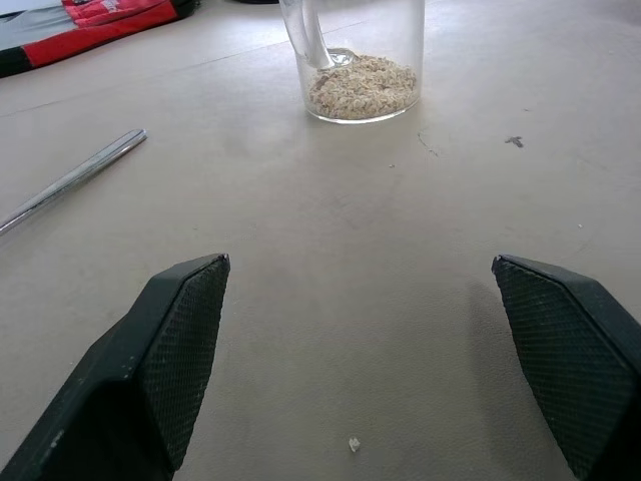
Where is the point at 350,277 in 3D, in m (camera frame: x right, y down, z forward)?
(0.008, 0.012, 0.124)

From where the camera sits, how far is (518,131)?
17.3 cm

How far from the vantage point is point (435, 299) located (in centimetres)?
11.3

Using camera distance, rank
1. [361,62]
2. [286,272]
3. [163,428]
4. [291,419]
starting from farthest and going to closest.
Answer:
1. [361,62]
2. [286,272]
3. [291,419]
4. [163,428]

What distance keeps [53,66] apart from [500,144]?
37.9 centimetres

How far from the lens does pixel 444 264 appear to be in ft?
0.401

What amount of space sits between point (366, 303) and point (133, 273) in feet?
0.276

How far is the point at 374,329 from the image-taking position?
0.109 meters

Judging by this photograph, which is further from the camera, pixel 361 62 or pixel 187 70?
pixel 187 70

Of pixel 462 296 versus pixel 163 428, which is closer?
pixel 163 428

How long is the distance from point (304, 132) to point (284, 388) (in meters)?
0.137

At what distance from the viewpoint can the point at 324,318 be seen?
0.113 metres

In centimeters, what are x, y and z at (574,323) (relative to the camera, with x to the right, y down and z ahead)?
(4.3, 1.5, 6.8)

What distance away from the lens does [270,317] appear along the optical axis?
0.115 metres

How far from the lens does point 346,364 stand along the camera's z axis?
102 mm

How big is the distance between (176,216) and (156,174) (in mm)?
38

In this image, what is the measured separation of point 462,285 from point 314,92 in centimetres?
12.4

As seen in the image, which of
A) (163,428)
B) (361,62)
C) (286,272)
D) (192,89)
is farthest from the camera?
(192,89)

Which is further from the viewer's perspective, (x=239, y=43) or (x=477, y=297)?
(x=239, y=43)

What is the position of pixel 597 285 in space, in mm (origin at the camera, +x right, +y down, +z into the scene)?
(50, 9, 73)

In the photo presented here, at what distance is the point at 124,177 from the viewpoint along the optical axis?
0.188 metres

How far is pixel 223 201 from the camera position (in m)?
0.165

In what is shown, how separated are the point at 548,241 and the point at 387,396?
7.1 cm
